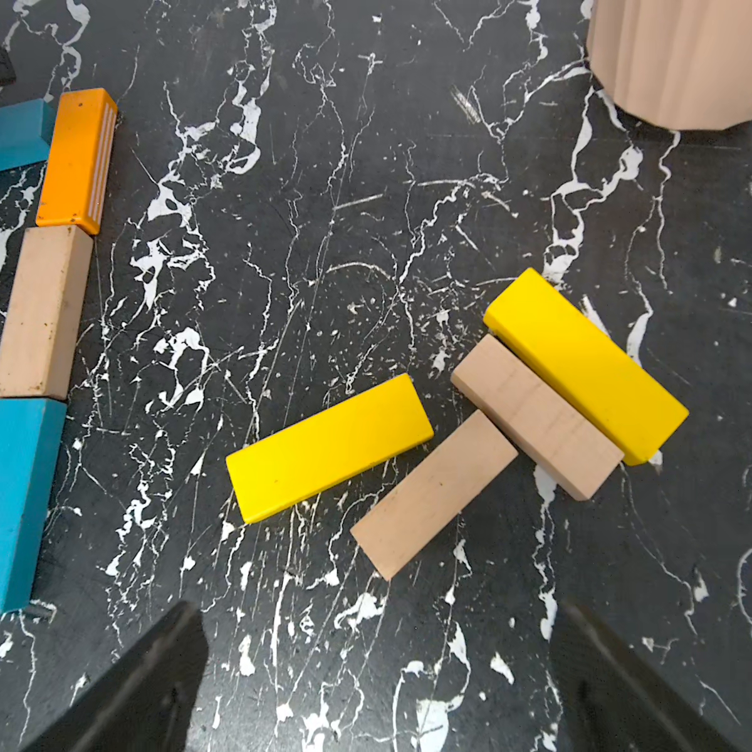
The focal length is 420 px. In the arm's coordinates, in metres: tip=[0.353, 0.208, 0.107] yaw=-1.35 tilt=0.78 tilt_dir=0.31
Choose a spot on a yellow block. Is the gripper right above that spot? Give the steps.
Yellow block: pixel (356, 434)
Spot straight below the gripper: (398, 578)
Error right in the image: about -0.018 m
Error up in the image: about 0.055 m
Image right, in the arm's axes = (cos(yaw), sin(yaw)) = (cos(-1.35), sin(-1.35)) = (0.219, -0.976)
Image up, in the arm's axes = (-sin(yaw), cos(yaw)) = (0.976, 0.219)
Move = error right * image right + error up * image up = -0.018 * (0.219, -0.976) + 0.055 * (0.976, 0.219) = (0.050, 0.030) m
Target = tip + move = (0.353, 0.208) + (0.050, 0.030) = (0.403, 0.238) m
Distance to move = sqrt(0.050^2 + 0.030^2) = 0.058 m
Lined up (within 0.02 m)? 0.058 >= 0.02, so no
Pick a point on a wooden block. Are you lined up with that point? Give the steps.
Wooden block: pixel (474, 452)
Spot straight below the gripper: (398, 578)
Error right in the image: about 0.033 m
Error up in the image: about 0.048 m
Image right, in the arm's axes = (cos(yaw), sin(yaw)) = (cos(-1.35), sin(-1.35)) = (0.219, -0.976)
Image up, in the arm's axes = (-sin(yaw), cos(yaw)) = (0.976, 0.219)
Move = error right * image right + error up * image up = 0.033 * (0.219, -0.976) + 0.048 * (0.976, 0.219) = (0.054, -0.022) m
Target = tip + move = (0.353, 0.208) + (0.054, -0.022) = (0.407, 0.186) m
Distance to move = sqrt(0.054^2 + (-0.022)^2) = 0.058 m
Lined up (within 0.02 m)? 0.058 >= 0.02, so no
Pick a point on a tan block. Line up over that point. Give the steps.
Tan block: pixel (39, 335)
Spot straight below the gripper: (398, 578)
Error right in the image: about -0.182 m
Error up in the image: about 0.103 m
Image right, in the arm's axes = (cos(yaw), sin(yaw)) = (cos(-1.35), sin(-1.35)) = (0.219, -0.976)
Image up, in the arm's axes = (-sin(yaw), cos(yaw)) = (0.976, 0.219)
Move = error right * image right + error up * image up = -0.182 * (0.219, -0.976) + 0.103 * (0.976, 0.219) = (0.061, 0.200) m
Target = tip + move = (0.353, 0.208) + (0.061, 0.200) = (0.414, 0.408) m
Distance to move = sqrt(0.061^2 + 0.200^2) = 0.209 m
Lined up before moving (within 0.02 m)? 0.209 >= 0.02, so no
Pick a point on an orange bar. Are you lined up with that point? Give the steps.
Orange bar: pixel (81, 147)
Spot straight below the gripper: (398, 578)
Error right in the image: about -0.183 m
Error up in the image: about 0.212 m
Image right, in the arm's axes = (cos(yaw), sin(yaw)) = (cos(-1.35), sin(-1.35)) = (0.219, -0.976)
Image up, in the arm's axes = (-sin(yaw), cos(yaw)) = (0.976, 0.219)
Move = error right * image right + error up * image up = -0.183 * (0.219, -0.976) + 0.212 * (0.976, 0.219) = (0.167, 0.225) m
Target = tip + move = (0.353, 0.208) + (0.167, 0.225) = (0.520, 0.433) m
Distance to move = sqrt(0.167^2 + 0.225^2) = 0.280 m
Lined up (within 0.02 m)? 0.280 >= 0.02, so no
